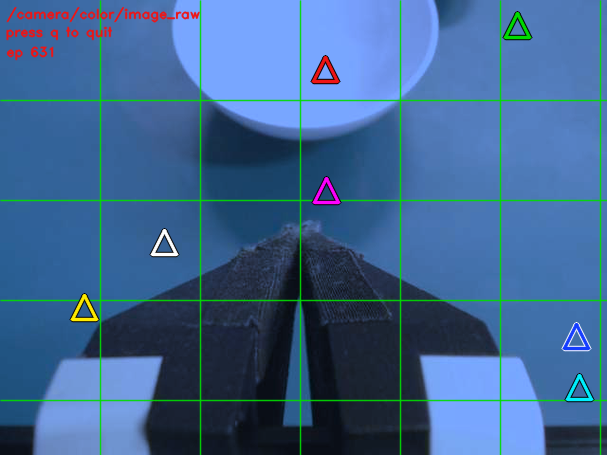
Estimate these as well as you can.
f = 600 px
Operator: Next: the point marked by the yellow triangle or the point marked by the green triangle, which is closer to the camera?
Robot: The point marked by the yellow triangle.
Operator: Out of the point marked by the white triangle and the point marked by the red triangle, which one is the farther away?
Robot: The point marked by the red triangle.
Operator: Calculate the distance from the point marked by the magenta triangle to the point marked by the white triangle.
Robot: About 8.8 cm.
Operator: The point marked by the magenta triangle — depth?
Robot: About 31.8 cm.
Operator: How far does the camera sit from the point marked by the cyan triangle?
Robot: About 26.1 cm.
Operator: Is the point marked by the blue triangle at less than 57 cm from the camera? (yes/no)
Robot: Yes.
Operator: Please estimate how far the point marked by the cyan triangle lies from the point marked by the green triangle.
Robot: About 24.2 cm.
